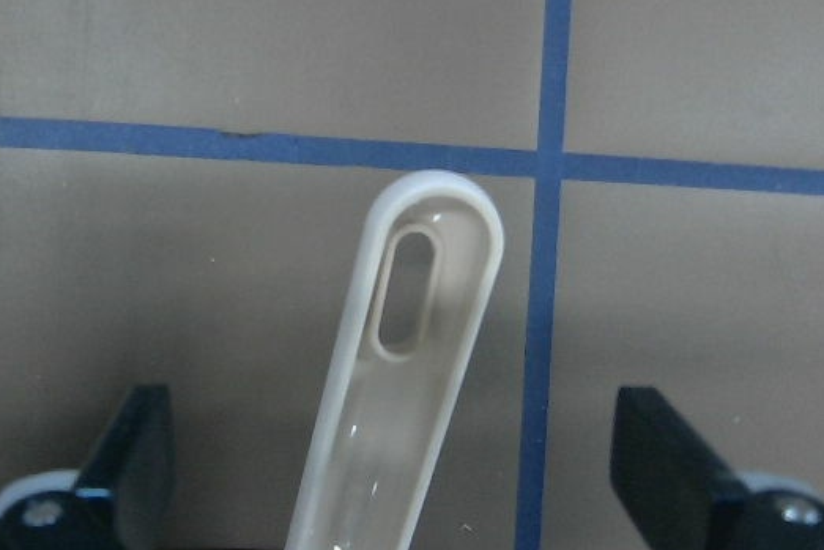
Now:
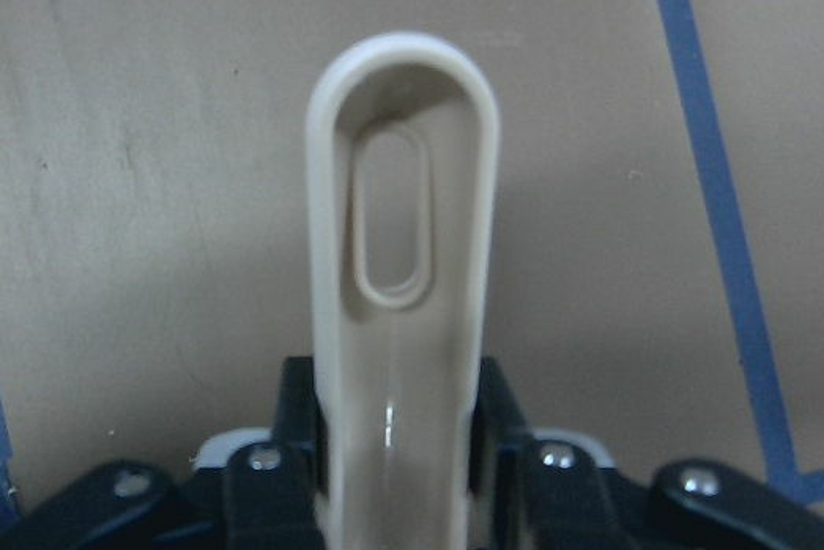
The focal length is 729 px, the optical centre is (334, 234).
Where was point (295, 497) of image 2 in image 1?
on the gripper
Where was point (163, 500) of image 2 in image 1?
on the gripper
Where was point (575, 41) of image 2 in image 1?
[456, 412]
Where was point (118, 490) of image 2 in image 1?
on the gripper
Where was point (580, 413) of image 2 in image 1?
out of view
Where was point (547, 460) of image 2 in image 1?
on the gripper
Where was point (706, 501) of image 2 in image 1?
on the gripper
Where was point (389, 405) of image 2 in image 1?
out of view
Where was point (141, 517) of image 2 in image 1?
on the gripper
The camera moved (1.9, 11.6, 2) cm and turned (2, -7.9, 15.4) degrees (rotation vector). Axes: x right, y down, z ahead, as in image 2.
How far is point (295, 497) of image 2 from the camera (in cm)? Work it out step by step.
Same point in image 1: it moves with the camera, so can't triangulate
Depth ~ 9.8 cm
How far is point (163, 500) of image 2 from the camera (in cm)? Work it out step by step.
Same point in image 1: it moves with the camera, so can't triangulate
Depth ~ 10.1 cm
